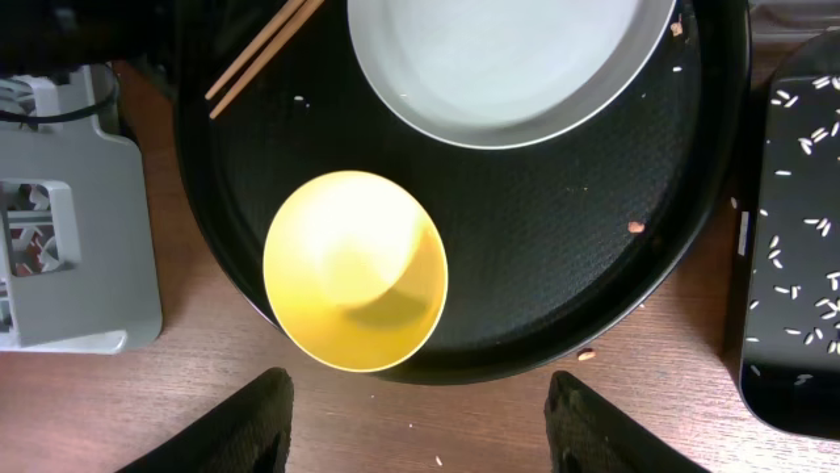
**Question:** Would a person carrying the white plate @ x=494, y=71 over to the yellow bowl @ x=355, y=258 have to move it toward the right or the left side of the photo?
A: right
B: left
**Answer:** B

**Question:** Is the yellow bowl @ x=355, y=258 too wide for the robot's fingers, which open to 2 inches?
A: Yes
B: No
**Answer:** A

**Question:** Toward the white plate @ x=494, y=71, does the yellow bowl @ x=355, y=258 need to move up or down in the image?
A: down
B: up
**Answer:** B

